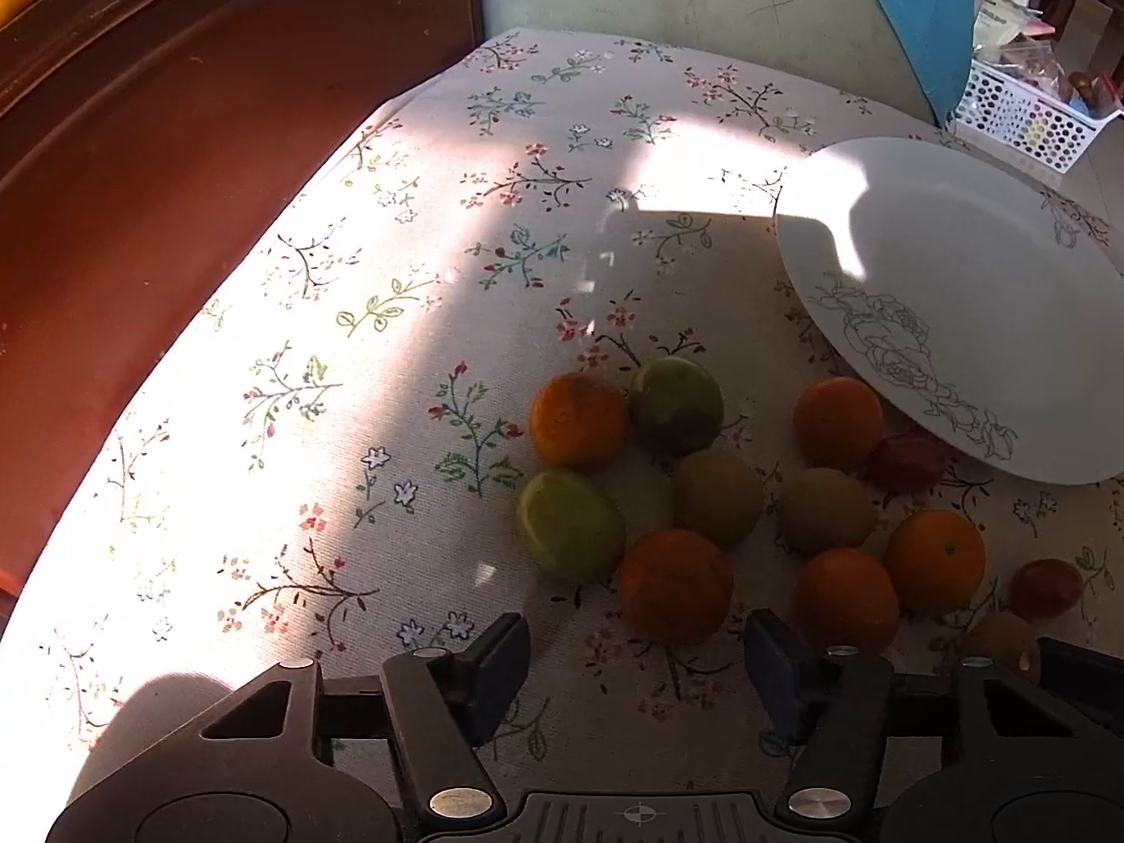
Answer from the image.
Measure the width of the round orange citrus from the image.
=> 3.1 cm.
Quick one: depth of the round orange citrus?
=> 15.6 cm.
